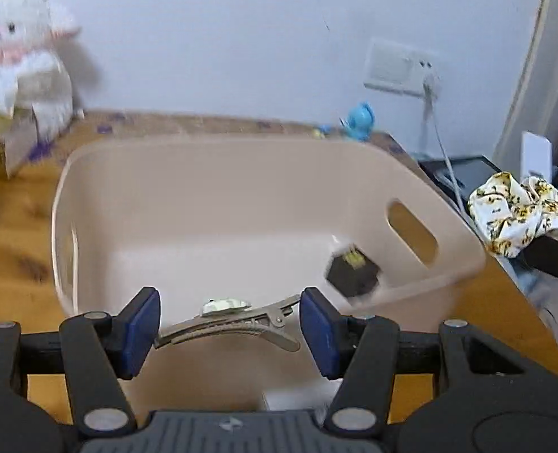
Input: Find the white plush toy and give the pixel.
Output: (26, 52)
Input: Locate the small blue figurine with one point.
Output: (359, 121)
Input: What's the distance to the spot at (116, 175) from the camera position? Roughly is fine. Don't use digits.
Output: thirty-four centimetres
